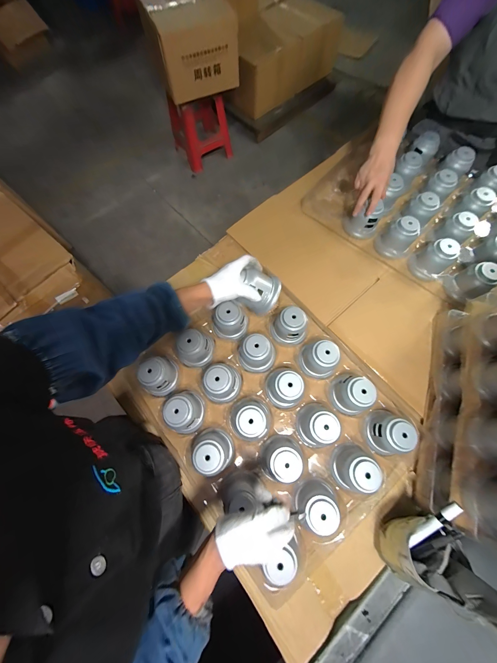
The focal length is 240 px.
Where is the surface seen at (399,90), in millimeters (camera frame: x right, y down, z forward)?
(335, -536, 524)

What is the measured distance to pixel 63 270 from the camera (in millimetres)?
989

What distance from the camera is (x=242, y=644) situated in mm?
865

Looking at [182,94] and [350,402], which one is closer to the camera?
[350,402]

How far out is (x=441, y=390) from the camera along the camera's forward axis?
51.6 cm

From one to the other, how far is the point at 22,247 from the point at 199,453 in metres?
1.175

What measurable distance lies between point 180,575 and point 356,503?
351 mm

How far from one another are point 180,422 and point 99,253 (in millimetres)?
1680

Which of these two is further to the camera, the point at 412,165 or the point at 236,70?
the point at 236,70

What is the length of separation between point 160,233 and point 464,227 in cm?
164.6

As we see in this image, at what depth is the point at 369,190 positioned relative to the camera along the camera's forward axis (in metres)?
0.583

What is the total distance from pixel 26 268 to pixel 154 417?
3.226ft

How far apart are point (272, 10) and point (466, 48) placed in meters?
2.035

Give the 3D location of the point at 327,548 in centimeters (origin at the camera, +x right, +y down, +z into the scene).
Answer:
(14.9, 40.6, 44.2)

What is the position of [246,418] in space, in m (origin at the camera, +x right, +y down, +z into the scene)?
(-0.003, 0.172, 0.466)

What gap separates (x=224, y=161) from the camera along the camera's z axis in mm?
1855

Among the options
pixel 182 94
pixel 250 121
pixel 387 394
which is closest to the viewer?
pixel 387 394

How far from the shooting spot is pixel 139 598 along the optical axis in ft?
0.734

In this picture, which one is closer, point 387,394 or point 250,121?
point 387,394

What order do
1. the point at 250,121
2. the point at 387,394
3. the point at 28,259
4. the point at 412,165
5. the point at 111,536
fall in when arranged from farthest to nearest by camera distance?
the point at 250,121, the point at 28,259, the point at 412,165, the point at 387,394, the point at 111,536

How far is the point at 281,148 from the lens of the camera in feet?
6.102

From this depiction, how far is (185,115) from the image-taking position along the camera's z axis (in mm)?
1580

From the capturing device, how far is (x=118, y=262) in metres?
1.626
